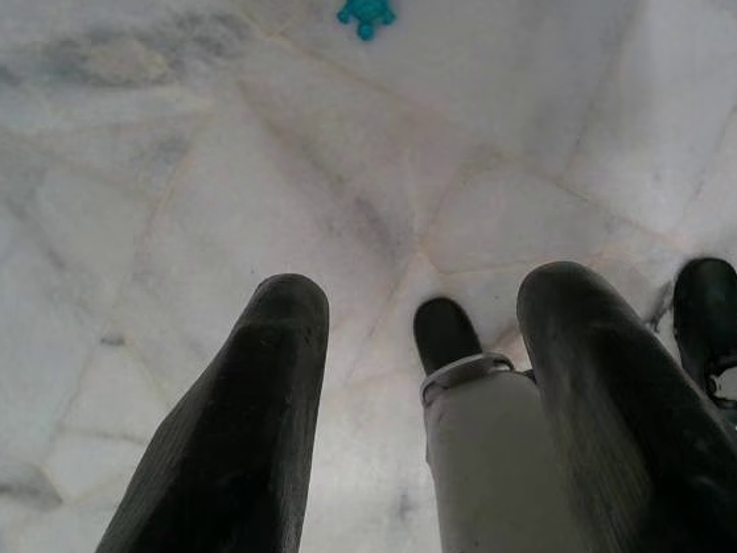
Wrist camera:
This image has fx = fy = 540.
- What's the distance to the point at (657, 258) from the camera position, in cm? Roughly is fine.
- About 61cm.
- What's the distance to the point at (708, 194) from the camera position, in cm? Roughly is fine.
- About 60cm.
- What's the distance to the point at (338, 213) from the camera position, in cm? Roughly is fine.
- About 65cm.
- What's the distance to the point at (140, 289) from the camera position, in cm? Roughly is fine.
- About 69cm.
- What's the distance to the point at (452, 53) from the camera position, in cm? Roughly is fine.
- About 62cm.
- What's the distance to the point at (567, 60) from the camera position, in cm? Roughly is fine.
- About 61cm.
